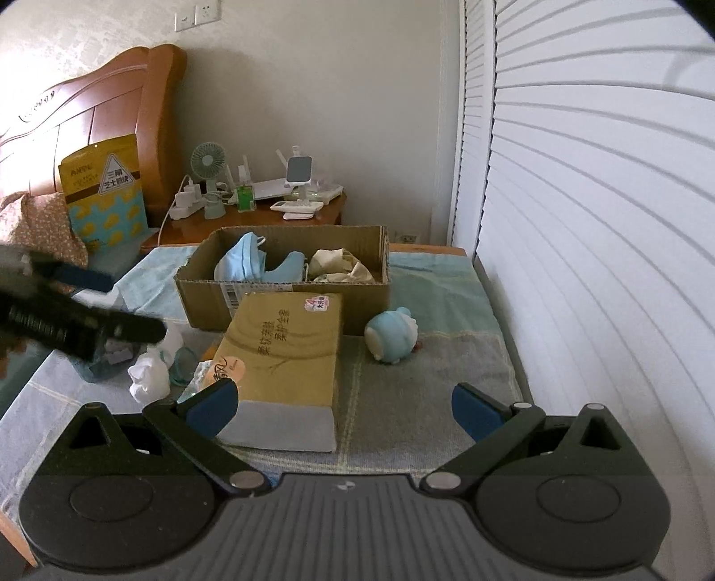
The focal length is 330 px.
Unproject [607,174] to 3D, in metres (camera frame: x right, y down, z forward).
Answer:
(0.177, -0.089, 0.159)

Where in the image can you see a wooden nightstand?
(250,219)

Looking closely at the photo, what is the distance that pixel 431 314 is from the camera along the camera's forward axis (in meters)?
0.364

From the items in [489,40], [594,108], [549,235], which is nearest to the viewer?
[594,108]

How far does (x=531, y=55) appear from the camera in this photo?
0.239 m

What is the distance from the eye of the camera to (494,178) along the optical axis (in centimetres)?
42.7

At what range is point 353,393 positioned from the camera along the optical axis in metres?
0.281

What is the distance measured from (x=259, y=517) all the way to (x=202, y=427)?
0.055 metres

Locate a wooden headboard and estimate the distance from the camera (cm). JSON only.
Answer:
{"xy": [90, 116], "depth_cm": 79.0}

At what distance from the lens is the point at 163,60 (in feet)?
2.298

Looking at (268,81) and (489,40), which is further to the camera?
(268,81)

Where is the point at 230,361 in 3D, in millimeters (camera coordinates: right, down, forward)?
(-84, 40, 232)

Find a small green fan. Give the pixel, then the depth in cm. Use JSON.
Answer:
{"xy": [208, 168], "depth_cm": 79.2}

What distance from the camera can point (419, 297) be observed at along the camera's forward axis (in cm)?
39.2

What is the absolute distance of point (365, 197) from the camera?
3.332ft

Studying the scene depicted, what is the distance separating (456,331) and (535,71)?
0.987 feet

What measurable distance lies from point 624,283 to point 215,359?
28.7cm

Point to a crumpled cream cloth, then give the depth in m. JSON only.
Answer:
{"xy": [342, 266], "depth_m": 0.405}

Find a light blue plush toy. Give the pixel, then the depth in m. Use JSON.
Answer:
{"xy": [392, 335], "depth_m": 0.290}

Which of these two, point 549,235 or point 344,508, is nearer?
point 344,508

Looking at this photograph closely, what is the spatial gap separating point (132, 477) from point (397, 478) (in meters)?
0.052

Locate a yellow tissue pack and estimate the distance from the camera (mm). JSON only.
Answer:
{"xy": [286, 353], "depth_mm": 239}

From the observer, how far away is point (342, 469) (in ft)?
0.731
